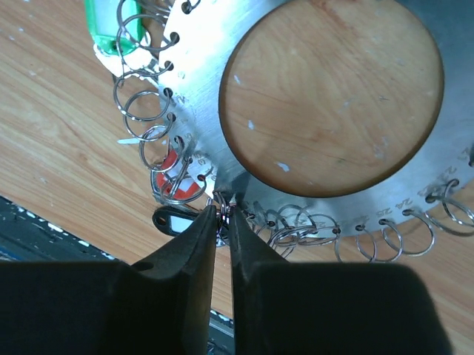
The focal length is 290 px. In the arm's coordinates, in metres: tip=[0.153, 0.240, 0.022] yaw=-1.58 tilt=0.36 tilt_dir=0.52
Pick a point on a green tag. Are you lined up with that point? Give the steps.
Green tag: pixel (101, 11)
Spot straight below the gripper: (223, 208)
Gap right in the picture ≈ -0.047 m
Gap up in the picture ≈ 0.091 m
Picture right, in the arm's axes = (cos(yaw), sin(yaw)) = (cos(-1.58), sin(-1.58)) = (-0.009, -1.000)
Picture up, in the arm's axes = (-sin(yaw), cos(yaw)) = (1.000, -0.009)
Move = gap right × picture right + gap up × picture up = -0.047 × (-0.009, -1.000) + 0.091 × (1.000, -0.009) = (0.091, 0.046) m
Goal = tip + move = (0.153, 0.240) + (0.091, 0.046) = (0.244, 0.286) m
Distance to move = √(0.091² + 0.046²) = 0.102 m
Lined up (within 0.02 m)? 0.102 ≥ 0.02, so no
